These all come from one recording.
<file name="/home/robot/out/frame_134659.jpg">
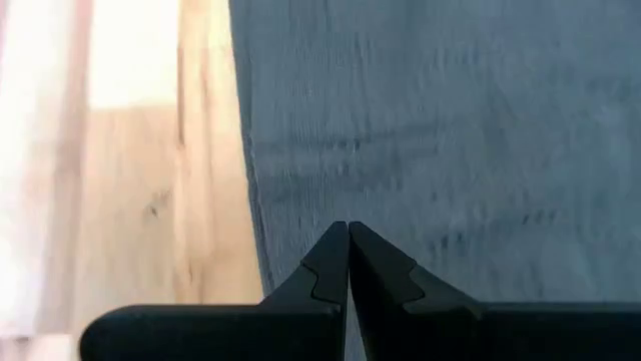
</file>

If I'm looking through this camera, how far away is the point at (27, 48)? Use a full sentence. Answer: From the viewpoint of this photo, the point at (27, 48) is 6.3 in away.
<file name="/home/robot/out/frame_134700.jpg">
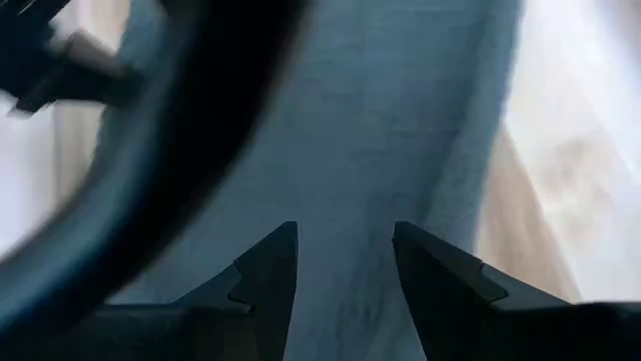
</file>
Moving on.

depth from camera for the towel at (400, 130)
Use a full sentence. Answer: The z-distance from the camera to the towel at (400, 130) is 6.6 in.
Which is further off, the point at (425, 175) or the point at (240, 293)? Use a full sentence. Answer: Of the point at (425, 175) and the point at (240, 293), the more distant from the viewpoint is the point at (425, 175).
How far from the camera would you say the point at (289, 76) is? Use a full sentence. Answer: Relative to the camera, the point at (289, 76) sits at a depth of 7.2 in.
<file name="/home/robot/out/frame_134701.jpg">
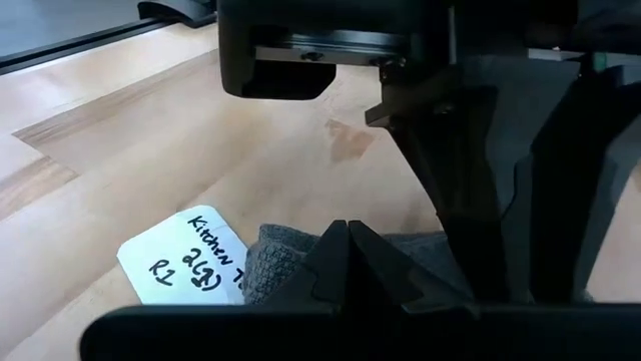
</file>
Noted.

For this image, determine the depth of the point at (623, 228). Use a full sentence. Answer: The point at (623, 228) lies at roughly 5.5 in from the camera.
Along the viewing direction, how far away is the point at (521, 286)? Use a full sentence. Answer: Relative to the camera, the point at (521, 286) sits at a depth of 3.8 in.
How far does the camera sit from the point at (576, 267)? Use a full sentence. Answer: By my estimate, the point at (576, 267) is 4.1 in from the camera.
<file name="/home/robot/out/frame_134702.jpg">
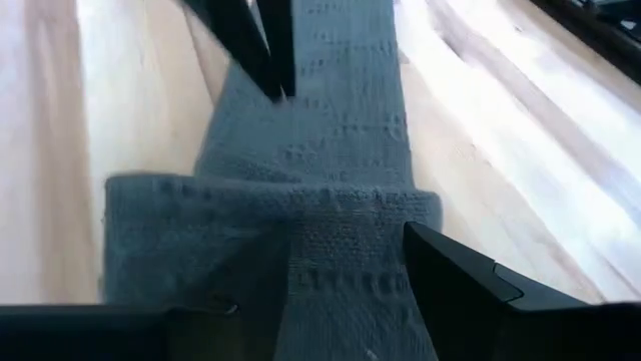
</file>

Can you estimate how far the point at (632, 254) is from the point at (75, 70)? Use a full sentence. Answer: Between the point at (75, 70) and the point at (632, 254), the distance is 13.2 in.
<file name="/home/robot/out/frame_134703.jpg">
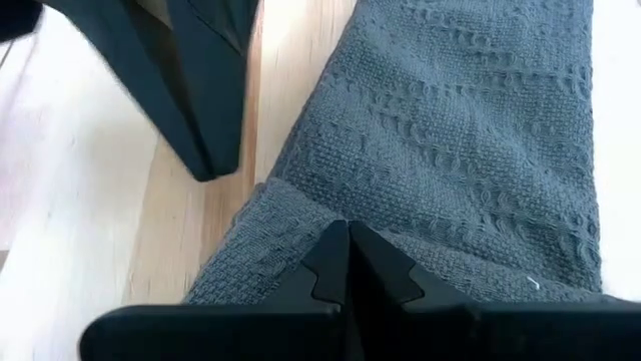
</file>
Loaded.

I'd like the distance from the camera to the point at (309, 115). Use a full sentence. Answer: The distance between the camera and the point at (309, 115) comes out to 5.3 in.
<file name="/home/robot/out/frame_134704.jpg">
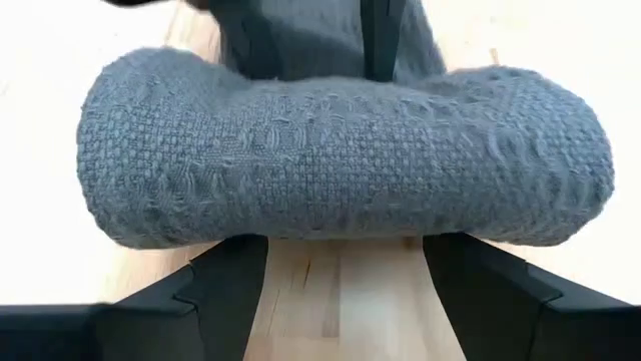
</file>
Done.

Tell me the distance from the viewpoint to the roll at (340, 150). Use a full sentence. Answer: Seen from the camera, the roll at (340, 150) lies at a depth of 2.7 in.
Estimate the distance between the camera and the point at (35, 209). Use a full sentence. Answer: The z-distance from the camera to the point at (35, 209) is 5.4 in.
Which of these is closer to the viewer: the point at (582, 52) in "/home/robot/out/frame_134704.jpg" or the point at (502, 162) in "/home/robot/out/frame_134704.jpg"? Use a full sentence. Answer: Of the point at (582, 52) in "/home/robot/out/frame_134704.jpg" and the point at (502, 162) in "/home/robot/out/frame_134704.jpg", the one in front from the camera's view is the point at (502, 162) in "/home/robot/out/frame_134704.jpg".
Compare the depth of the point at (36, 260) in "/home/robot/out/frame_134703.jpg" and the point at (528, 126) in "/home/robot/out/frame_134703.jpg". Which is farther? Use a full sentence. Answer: When the point at (36, 260) in "/home/robot/out/frame_134703.jpg" and the point at (528, 126) in "/home/robot/out/frame_134703.jpg" are compared by camera distance, the farther is the point at (528, 126) in "/home/robot/out/frame_134703.jpg".
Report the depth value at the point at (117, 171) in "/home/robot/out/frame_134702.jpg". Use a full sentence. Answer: The camera is separated from the point at (117, 171) in "/home/robot/out/frame_134702.jpg" by 6.3 in.
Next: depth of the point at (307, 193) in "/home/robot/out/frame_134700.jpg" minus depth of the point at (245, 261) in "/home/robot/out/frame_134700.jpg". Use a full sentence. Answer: With the point at (245, 261) in "/home/robot/out/frame_134700.jpg" set to zero depth, the point at (307, 193) in "/home/robot/out/frame_134700.jpg" sits at 3.6 in.
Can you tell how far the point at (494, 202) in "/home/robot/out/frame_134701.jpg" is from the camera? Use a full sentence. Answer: The camera is separated from the point at (494, 202) in "/home/robot/out/frame_134701.jpg" by 3.5 in.
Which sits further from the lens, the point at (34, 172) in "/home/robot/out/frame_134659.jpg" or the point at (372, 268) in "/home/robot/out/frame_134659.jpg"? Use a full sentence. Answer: Depth comparison of the point at (372, 268) in "/home/robot/out/frame_134659.jpg" and the point at (34, 172) in "/home/robot/out/frame_134659.jpg": the farther is the point at (34, 172) in "/home/robot/out/frame_134659.jpg".
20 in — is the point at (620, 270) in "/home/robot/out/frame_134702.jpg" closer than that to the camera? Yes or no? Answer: yes
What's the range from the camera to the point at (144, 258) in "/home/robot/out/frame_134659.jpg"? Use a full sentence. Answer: The distance between the lens and the point at (144, 258) in "/home/robot/out/frame_134659.jpg" is 5.5 in.
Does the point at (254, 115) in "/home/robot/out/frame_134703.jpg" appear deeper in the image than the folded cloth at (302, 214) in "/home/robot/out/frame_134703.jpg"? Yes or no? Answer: yes
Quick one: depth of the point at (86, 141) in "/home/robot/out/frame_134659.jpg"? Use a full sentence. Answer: The camera is separated from the point at (86, 141) in "/home/robot/out/frame_134659.jpg" by 6.0 in.
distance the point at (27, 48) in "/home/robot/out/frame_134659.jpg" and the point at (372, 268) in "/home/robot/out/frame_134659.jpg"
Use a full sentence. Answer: The distance from the point at (27, 48) in "/home/robot/out/frame_134659.jpg" to the point at (372, 268) in "/home/robot/out/frame_134659.jpg" is 7.9 in.
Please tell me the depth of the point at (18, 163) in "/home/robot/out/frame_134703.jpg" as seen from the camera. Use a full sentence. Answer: In camera coordinates, the point at (18, 163) in "/home/robot/out/frame_134703.jpg" has a depth of 5.2 in.
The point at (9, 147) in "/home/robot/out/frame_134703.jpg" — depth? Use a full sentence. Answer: The point at (9, 147) in "/home/robot/out/frame_134703.jpg" has a depth from the camera of 5.3 in.
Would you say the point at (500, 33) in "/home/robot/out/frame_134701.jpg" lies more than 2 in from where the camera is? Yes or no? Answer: yes
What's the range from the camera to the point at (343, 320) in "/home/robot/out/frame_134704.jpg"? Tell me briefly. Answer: The point at (343, 320) in "/home/robot/out/frame_134704.jpg" sits 4.6 in from the camera.
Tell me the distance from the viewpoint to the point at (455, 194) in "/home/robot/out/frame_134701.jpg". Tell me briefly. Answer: The point at (455, 194) in "/home/robot/out/frame_134701.jpg" sits 3.9 in from the camera.
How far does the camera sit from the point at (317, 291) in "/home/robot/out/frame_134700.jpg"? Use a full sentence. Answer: From the lens, the point at (317, 291) in "/home/robot/out/frame_134700.jpg" is about 5.9 in away.
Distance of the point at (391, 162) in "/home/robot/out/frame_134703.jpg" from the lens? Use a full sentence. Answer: Looking through the camera, the point at (391, 162) in "/home/robot/out/frame_134703.jpg" is about 5.0 in away.
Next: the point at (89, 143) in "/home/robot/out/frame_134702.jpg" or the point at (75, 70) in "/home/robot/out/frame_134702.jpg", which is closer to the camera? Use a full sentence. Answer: Weighing the point at (89, 143) in "/home/robot/out/frame_134702.jpg" against the point at (75, 70) in "/home/robot/out/frame_134702.jpg" for camera distance, the nearer is the point at (89, 143) in "/home/robot/out/frame_134702.jpg".
